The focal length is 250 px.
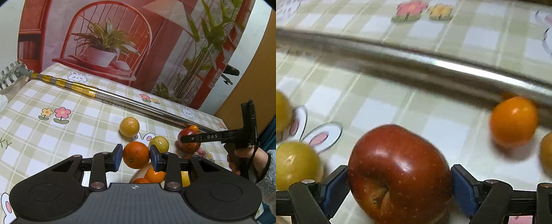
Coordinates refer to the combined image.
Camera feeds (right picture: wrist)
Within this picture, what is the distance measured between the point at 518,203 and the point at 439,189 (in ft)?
0.13

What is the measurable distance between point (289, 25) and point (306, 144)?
27.3cm

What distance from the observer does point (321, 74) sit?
275 millimetres

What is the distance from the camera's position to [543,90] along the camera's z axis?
17.4 cm

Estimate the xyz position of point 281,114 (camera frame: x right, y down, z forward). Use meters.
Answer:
(-0.131, 0.002, 0.225)

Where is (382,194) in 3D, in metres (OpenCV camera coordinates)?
(-0.015, 0.040, 0.114)

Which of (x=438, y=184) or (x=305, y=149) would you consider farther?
(x=305, y=149)

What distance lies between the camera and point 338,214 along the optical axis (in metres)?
0.18

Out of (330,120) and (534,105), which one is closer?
(534,105)

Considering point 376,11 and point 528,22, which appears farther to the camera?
point 376,11

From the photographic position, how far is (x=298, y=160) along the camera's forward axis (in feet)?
0.57

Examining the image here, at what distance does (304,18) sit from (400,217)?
37.1 centimetres

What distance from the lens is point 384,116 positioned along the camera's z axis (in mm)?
226

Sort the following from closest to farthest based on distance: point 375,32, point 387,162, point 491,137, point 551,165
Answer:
point 387,162, point 551,165, point 491,137, point 375,32

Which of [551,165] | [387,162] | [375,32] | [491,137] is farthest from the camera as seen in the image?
[375,32]

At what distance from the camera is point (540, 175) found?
168 mm

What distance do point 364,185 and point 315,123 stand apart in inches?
5.66

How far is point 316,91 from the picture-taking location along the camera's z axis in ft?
0.86

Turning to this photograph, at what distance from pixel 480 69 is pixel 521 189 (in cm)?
10.0

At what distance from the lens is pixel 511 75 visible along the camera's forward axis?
188 mm

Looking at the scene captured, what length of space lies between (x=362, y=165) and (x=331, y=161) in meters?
0.11

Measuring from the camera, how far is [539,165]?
0.564 ft

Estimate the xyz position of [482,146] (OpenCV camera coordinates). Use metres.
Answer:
(0.054, 0.027, 0.192)
